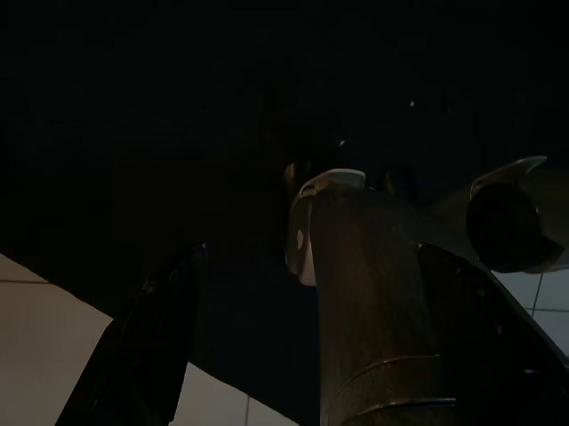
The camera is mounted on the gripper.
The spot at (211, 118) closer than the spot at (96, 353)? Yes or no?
no
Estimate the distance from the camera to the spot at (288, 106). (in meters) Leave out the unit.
0.601
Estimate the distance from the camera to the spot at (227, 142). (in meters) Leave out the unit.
0.596
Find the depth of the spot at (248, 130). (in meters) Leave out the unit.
0.598
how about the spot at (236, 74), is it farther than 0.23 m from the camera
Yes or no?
yes
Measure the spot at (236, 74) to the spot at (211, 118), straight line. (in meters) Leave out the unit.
0.084
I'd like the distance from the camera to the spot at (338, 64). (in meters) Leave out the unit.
0.604
